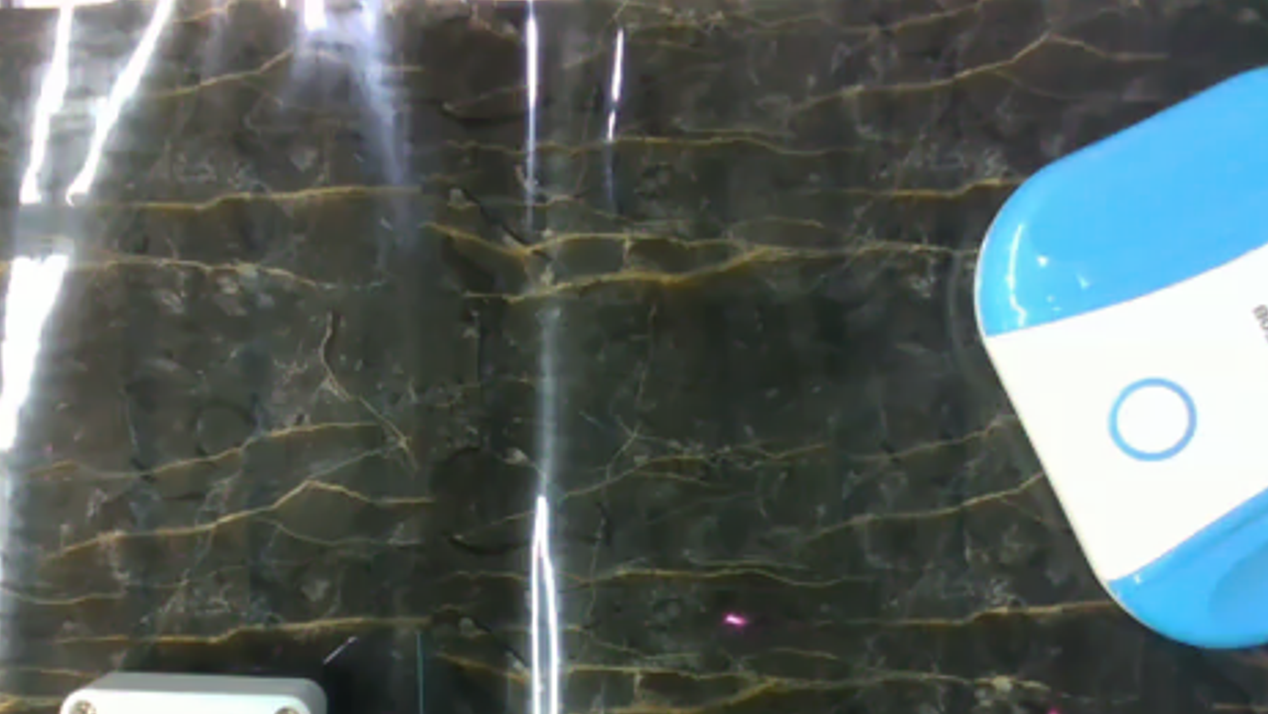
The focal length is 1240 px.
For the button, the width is 2.6 cm.
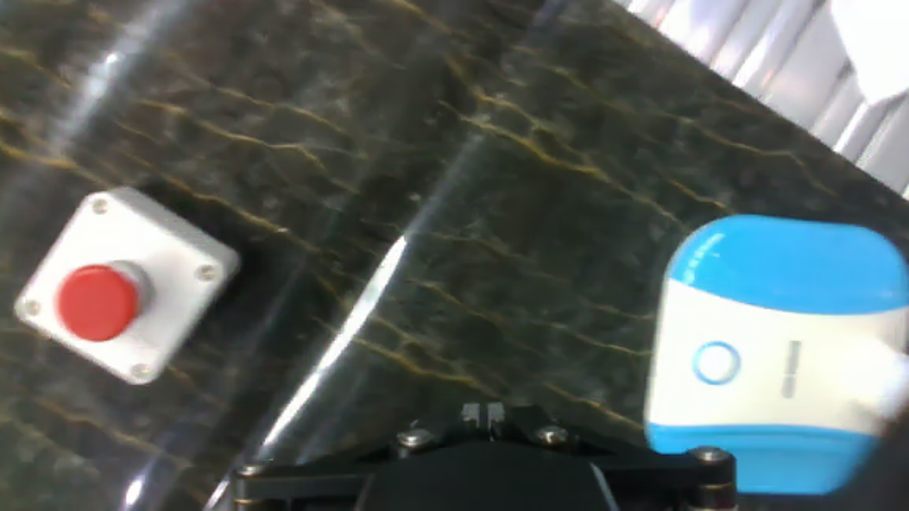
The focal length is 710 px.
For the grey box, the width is 7.3 cm.
